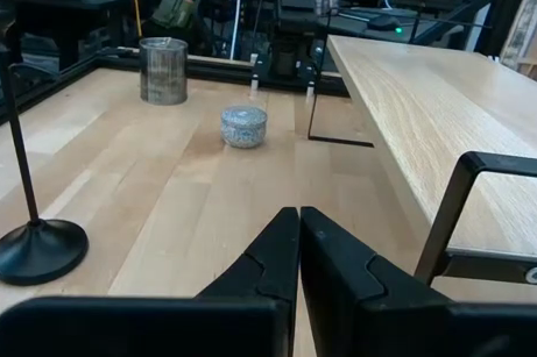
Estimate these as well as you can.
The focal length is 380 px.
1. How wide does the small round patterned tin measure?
around 5.8 centimetres
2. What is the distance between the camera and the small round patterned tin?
around 49.5 centimetres
